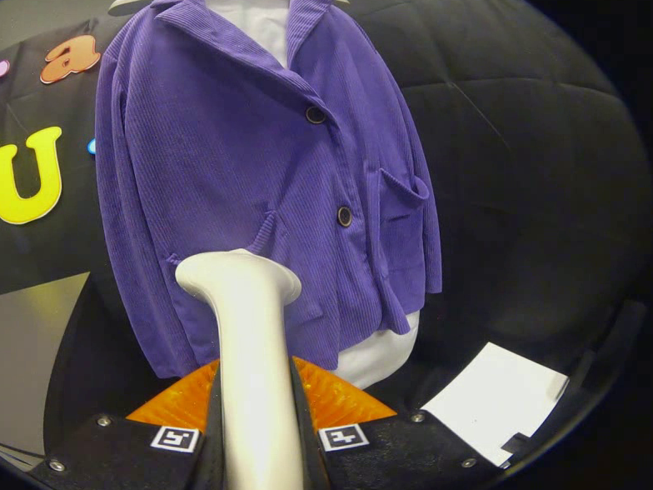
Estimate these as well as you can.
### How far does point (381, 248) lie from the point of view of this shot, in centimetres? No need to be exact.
32 centimetres

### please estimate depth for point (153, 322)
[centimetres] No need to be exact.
26 centimetres

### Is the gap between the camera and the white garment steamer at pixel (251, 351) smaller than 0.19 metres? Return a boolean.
True

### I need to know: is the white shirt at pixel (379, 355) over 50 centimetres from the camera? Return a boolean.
False

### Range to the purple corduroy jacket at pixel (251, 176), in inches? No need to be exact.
10 inches

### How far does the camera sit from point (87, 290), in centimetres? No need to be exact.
22 centimetres

